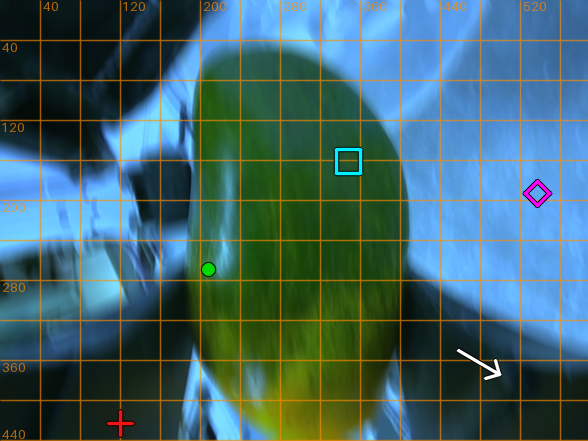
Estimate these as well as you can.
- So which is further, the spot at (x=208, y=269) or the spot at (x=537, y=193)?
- the spot at (x=537, y=193)
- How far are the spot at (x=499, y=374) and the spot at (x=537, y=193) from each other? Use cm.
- 23.7 cm
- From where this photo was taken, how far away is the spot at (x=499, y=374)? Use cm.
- 6.5 cm
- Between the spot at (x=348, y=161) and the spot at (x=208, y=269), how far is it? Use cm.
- 4.4 cm
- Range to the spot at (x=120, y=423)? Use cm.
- 8.0 cm
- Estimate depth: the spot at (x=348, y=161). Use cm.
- 10.3 cm
